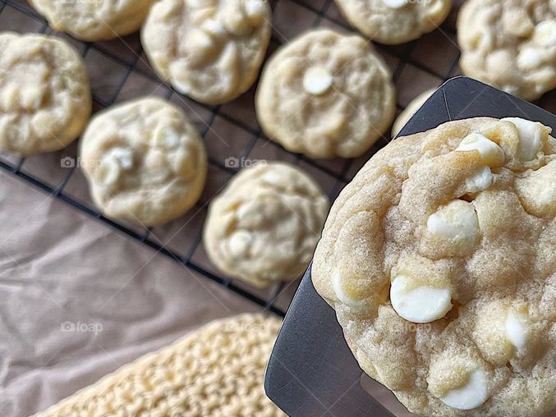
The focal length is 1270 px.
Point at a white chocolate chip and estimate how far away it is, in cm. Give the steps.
Pixel: (419, 300)
Opposite edges: (390, 292), (449, 309)
Size in pixels = √((449 - 390)² + (309 - 292)²) = 61 px
Actual size ≈ 1.1 cm
Depth = focal length × actual size / size in pixels = 1270 × 1.1 / 61 = 22.9 cm
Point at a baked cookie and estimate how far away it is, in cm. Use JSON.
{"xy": [480, 272], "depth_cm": 23.8}
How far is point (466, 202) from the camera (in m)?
0.240
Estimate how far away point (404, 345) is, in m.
0.241
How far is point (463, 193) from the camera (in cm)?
24.0
